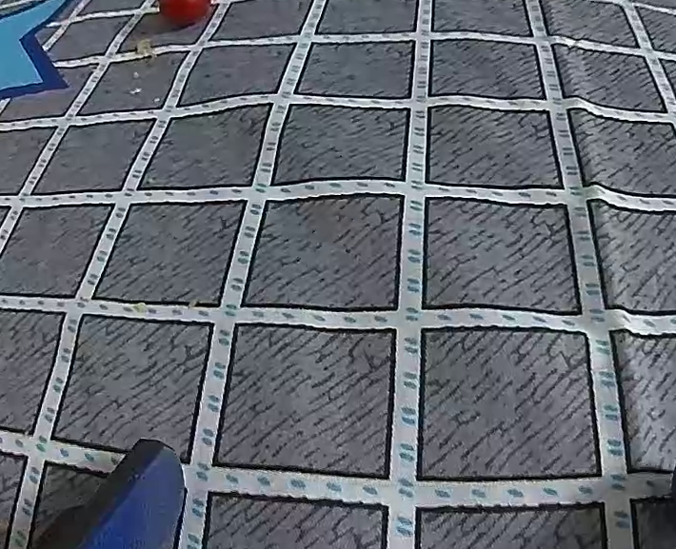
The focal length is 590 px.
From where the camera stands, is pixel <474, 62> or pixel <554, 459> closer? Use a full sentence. In the comparison between pixel <474, 62> and pixel <554, 459>, the closer to the camera is pixel <554, 459>.
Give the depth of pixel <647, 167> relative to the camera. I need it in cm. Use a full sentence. From the look of it, pixel <647, 167> is 14.9 centimetres from the camera.
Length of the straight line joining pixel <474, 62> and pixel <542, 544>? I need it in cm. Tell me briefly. The straight-line distance between pixel <474, 62> and pixel <542, 544> is 15.0 centimetres.
